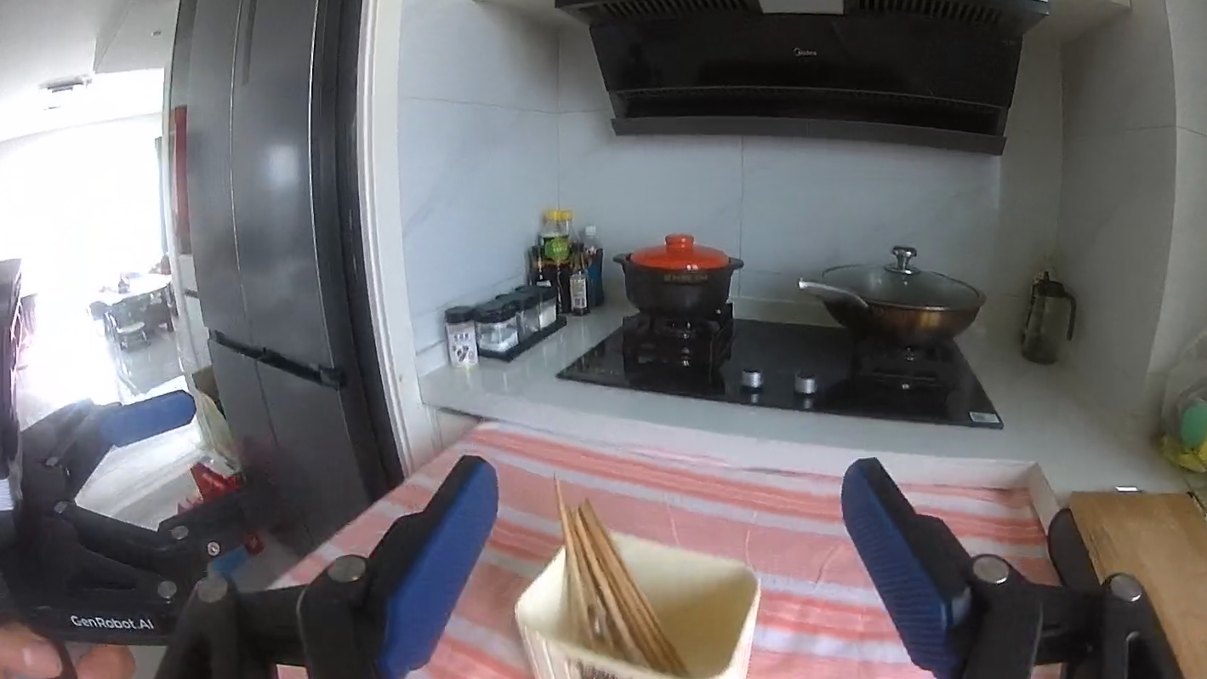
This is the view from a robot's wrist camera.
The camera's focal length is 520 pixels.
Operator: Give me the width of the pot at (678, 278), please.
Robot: around 21.6 cm
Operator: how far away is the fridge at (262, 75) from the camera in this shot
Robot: around 79.1 cm
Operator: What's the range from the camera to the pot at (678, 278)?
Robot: around 94.4 cm
